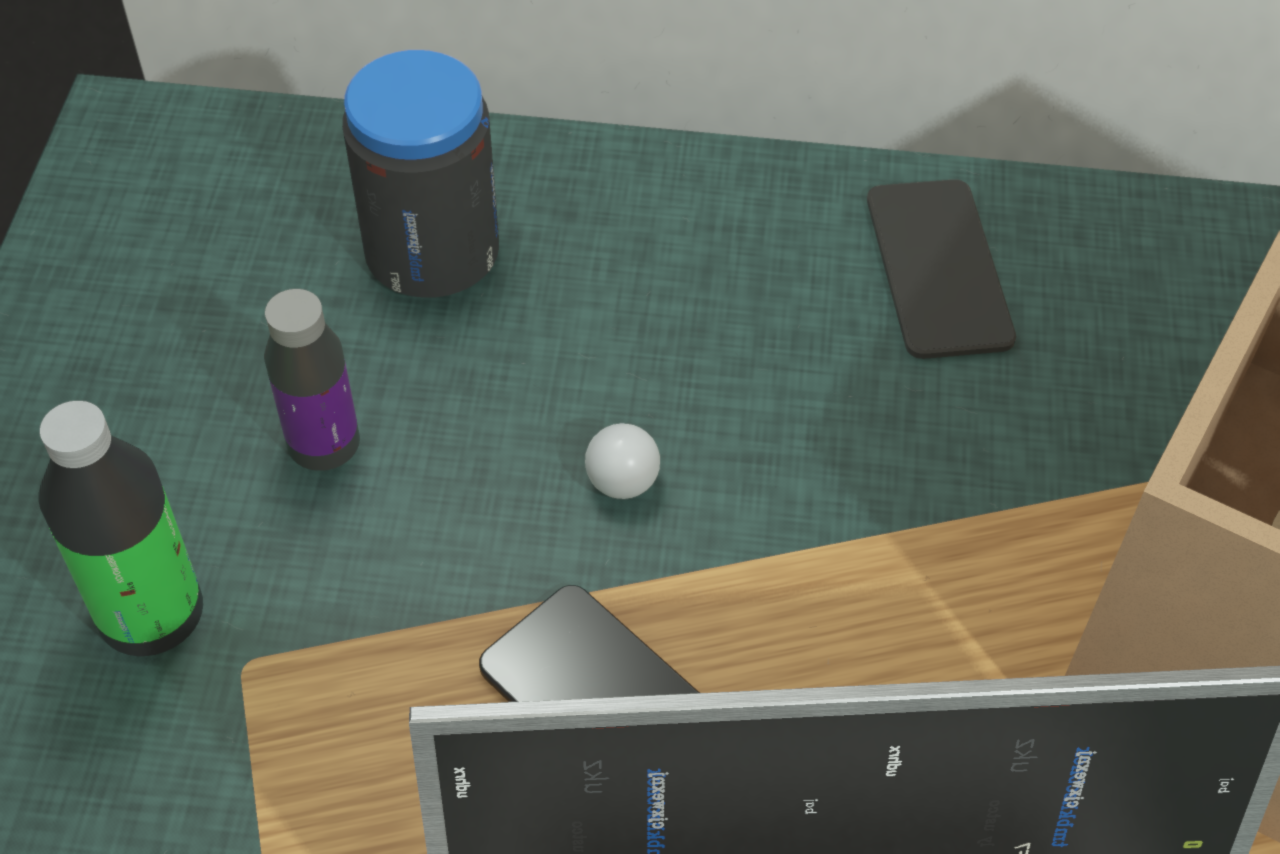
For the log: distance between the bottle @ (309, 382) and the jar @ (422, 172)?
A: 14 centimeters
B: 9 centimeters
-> A: 14 centimeters
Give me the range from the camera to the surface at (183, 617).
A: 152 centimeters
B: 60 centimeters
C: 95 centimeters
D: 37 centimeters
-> C: 95 centimeters
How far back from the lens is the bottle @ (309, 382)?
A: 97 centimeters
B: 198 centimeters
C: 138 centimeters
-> A: 97 centimeters
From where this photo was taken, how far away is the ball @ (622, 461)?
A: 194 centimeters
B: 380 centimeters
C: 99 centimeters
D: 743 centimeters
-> C: 99 centimeters
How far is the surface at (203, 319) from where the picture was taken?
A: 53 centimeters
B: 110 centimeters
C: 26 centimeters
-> B: 110 centimeters
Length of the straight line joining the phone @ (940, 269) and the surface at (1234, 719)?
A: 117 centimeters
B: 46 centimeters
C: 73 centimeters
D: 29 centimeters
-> B: 46 centimeters
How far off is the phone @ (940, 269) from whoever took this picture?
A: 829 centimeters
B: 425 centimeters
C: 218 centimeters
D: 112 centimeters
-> D: 112 centimeters
